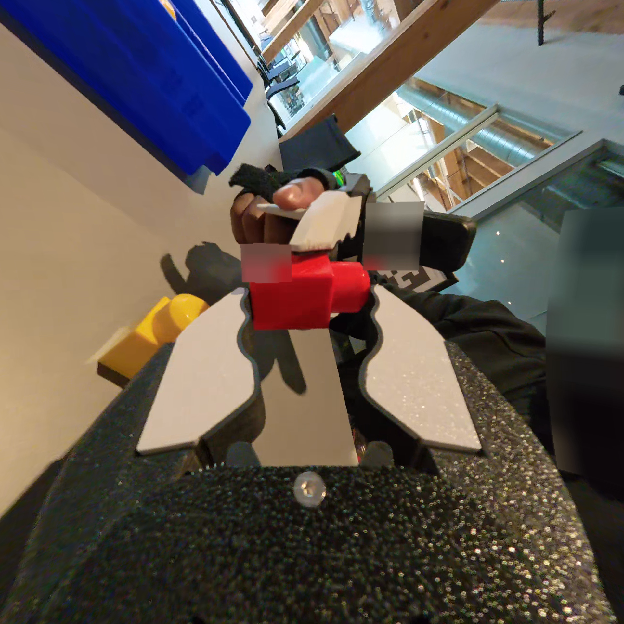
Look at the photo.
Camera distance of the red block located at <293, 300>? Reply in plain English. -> From the viewpoint of this photo, the red block located at <293, 300> is 0.12 metres away.
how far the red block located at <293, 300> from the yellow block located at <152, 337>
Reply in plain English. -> The 3D distance between the red block located at <293, 300> and the yellow block located at <152, 337> comes to 0.07 metres.
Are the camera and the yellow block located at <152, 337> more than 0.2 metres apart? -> No.
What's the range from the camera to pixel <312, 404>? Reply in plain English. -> The picture puts pixel <312, 404> at a depth of 0.30 metres.
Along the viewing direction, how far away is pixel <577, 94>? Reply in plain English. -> Seen from the camera, pixel <577, 94> lies at a depth of 2.04 metres.
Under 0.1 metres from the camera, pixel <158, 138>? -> No.
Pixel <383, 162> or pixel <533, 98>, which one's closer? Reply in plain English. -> Of the two, pixel <533, 98> and pixel <383, 162>, the one nearest the camera is pixel <533, 98>.
